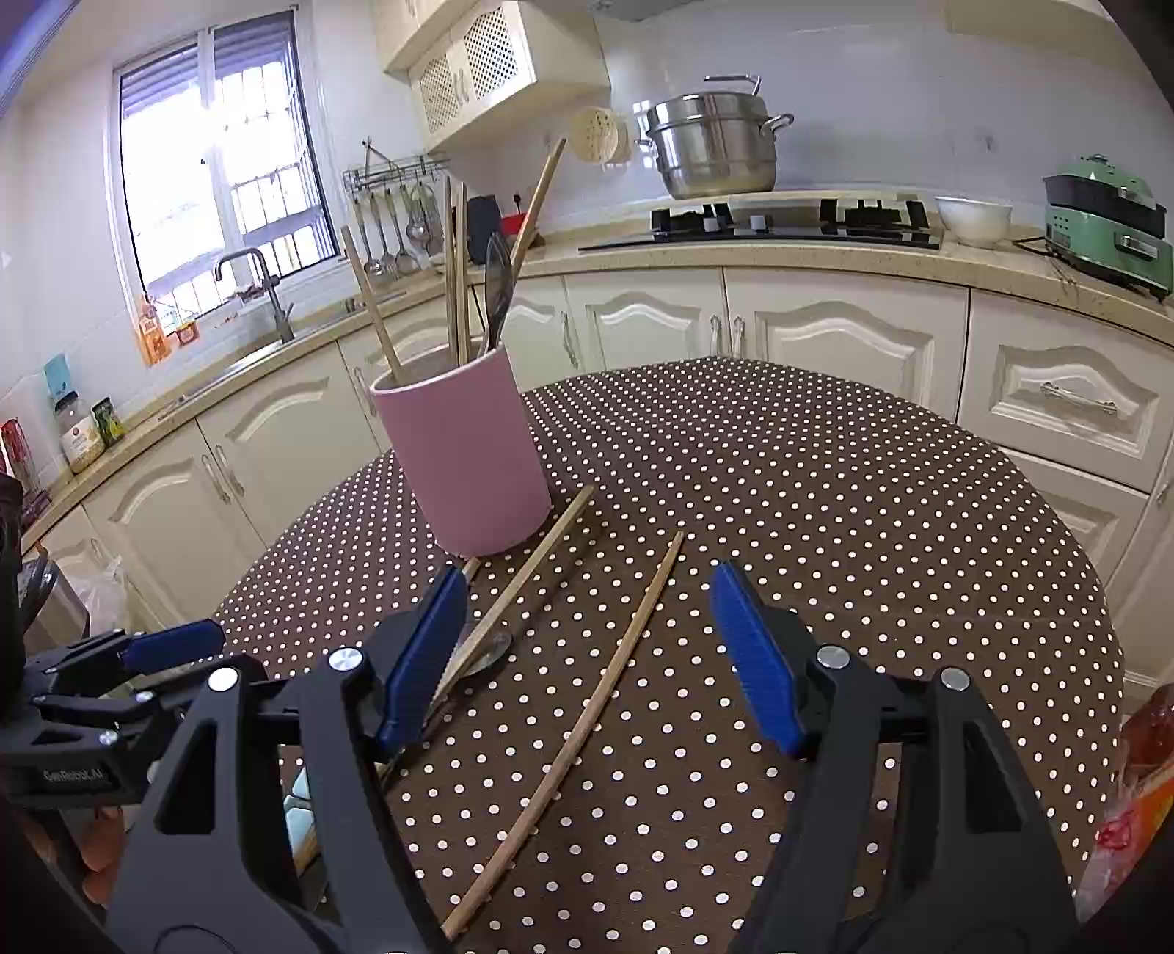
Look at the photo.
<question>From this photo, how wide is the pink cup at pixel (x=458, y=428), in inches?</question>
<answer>2.9 in</answer>
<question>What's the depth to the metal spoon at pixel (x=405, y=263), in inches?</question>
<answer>60.8 in</answer>
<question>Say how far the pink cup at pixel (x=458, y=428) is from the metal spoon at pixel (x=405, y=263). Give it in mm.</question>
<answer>1646 mm</answer>
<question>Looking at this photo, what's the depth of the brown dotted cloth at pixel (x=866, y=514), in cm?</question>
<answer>21.1 cm</answer>
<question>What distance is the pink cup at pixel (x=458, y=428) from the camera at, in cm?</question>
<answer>21.8 cm</answer>
